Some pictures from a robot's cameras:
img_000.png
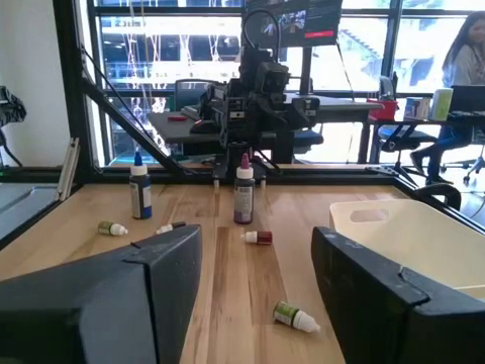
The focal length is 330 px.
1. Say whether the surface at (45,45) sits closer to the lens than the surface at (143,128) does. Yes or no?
no
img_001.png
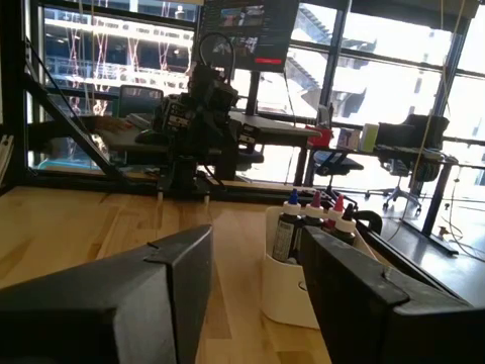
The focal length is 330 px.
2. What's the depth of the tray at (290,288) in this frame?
368 mm.
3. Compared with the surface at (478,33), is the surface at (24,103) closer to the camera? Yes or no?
yes
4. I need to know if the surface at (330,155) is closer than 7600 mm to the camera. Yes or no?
yes
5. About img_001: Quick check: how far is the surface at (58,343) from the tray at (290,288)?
Roughly 356 mm.
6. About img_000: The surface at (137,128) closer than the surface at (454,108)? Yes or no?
yes
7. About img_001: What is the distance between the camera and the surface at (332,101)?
3451 mm or so.
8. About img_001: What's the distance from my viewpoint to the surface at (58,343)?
The camera is 35 mm from the surface at (58,343).
